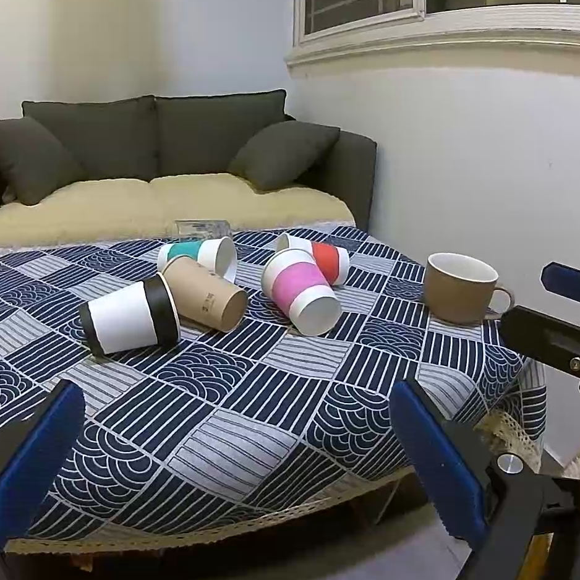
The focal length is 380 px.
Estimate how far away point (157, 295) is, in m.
0.36
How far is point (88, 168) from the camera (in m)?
1.30
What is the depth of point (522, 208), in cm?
64.3
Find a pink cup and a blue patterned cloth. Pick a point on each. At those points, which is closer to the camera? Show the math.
Pink cup: pixel (294, 280), depth: about 41.7 cm
Blue patterned cloth: pixel (214, 431), depth: about 28.2 cm
Comparison: 28.2 < 41.7
Answer: blue patterned cloth
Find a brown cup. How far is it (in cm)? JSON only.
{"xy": [459, 285], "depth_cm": 40.4}
